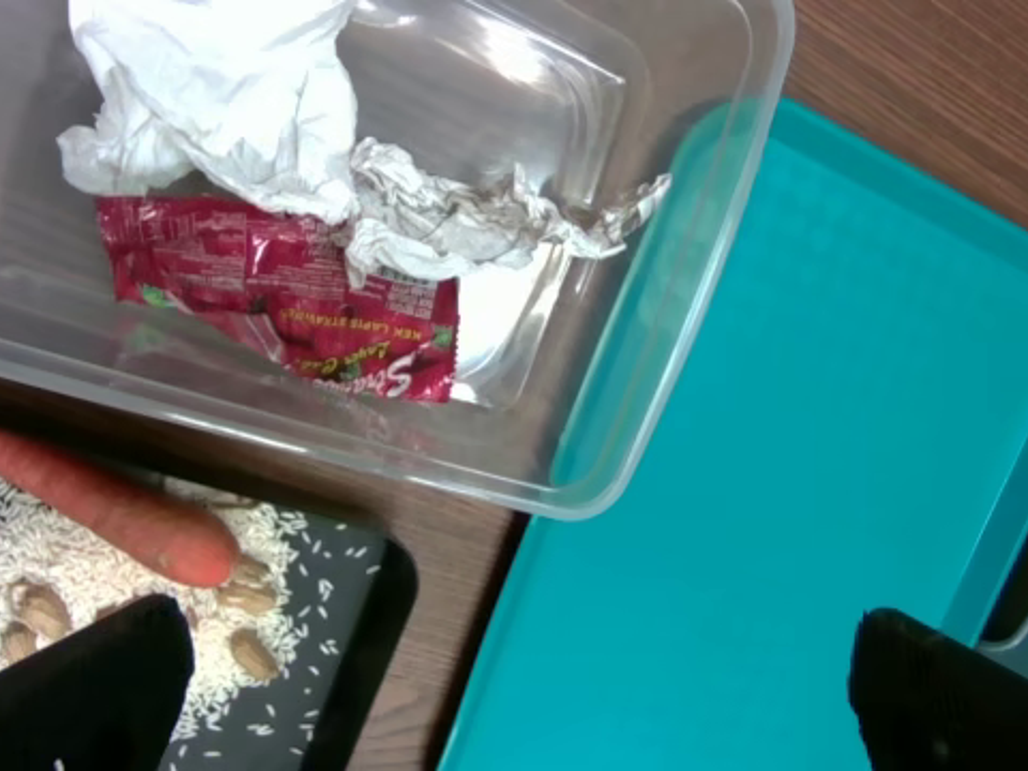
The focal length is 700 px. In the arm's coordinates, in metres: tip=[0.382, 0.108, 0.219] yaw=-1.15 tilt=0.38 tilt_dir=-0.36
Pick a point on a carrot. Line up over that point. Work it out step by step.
Carrot: pixel (165, 532)
Going straight down, the gripper lands at: (391, 389)
Offset right in the image ≈ -0.086 m
Offset up in the image ≈ -0.057 m
Image right, in the arm's axes = (cos(yaw), sin(yaw)) = (cos(-1.15), sin(-1.15)) = (0.408, -0.913)
Image up, in the arm's axes = (-sin(yaw), cos(yaw)) = (0.913, 0.408)
Move = offset right × image right + offset up × image up = -0.086 × (0.408, -0.913) + (-0.057) × (0.913, 0.408) = (-0.087, 0.055) m
Goal = tip + move = (0.382, 0.108) + (-0.087, 0.055) = (0.295, 0.163) m
Distance to move = √((-0.087)² + 0.055²) = 0.103 m
Lined up already (within 0.02 m)? 0.103 ≥ 0.02, so no
